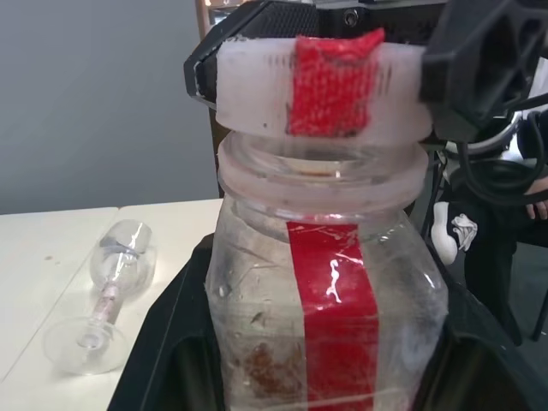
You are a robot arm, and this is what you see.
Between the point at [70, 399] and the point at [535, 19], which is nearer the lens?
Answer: The point at [535, 19].
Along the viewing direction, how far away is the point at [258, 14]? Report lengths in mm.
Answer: 80 mm.
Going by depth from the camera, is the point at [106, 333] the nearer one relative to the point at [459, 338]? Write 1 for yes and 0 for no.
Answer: 0
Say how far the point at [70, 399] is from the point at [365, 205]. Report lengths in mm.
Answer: 334 mm.
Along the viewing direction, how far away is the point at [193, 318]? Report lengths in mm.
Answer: 62 mm.
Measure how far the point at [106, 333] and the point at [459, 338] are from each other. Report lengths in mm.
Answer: 307 mm.
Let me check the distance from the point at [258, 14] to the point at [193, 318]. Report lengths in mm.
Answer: 70 mm.
